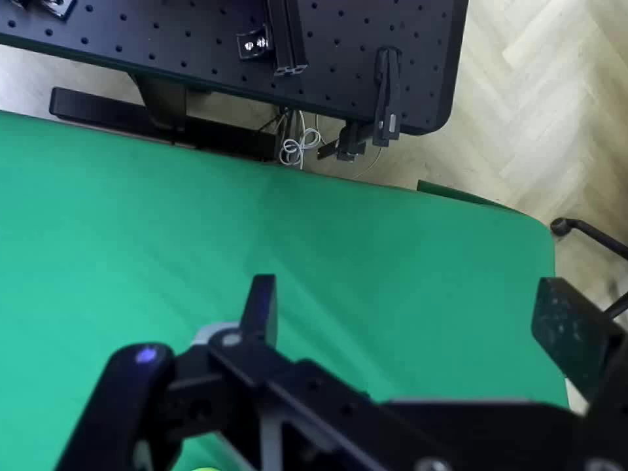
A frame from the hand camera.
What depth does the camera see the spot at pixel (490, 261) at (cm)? 75.4 centimeters
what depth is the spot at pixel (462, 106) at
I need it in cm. 162.1 centimeters
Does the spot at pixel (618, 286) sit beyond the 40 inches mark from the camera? Yes
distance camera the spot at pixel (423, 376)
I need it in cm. 73.3 centimeters
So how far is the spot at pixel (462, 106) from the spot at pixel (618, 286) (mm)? 947 millimeters
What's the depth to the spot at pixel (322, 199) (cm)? 67.3 centimeters
